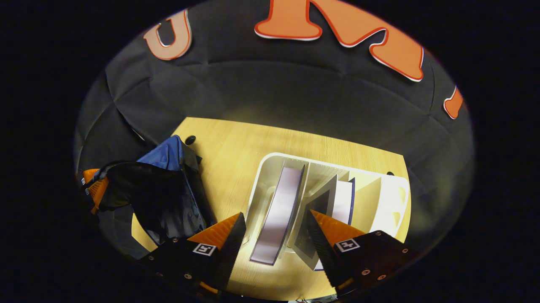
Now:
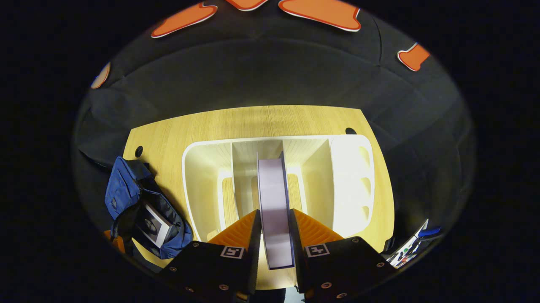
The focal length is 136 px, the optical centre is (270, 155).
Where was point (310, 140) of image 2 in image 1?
[367, 174]
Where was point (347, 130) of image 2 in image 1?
[388, 174]
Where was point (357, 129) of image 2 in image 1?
[395, 174]
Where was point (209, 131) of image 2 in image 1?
[269, 145]
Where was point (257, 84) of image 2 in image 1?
[328, 115]
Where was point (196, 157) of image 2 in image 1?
[268, 164]
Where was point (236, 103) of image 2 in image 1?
[302, 127]
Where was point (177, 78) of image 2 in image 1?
[261, 86]
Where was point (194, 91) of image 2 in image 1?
[271, 104]
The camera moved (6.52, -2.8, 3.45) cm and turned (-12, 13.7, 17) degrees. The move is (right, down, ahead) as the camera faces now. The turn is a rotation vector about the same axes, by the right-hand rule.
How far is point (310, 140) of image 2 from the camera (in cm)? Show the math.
In image 1: (367, 174)
Lens distortion: too large to triangulate
Depth ≈ 22.2 cm
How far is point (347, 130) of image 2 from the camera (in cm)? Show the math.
In image 1: (388, 174)
Lens distortion: too large to triangulate
Depth ≈ 45.8 cm
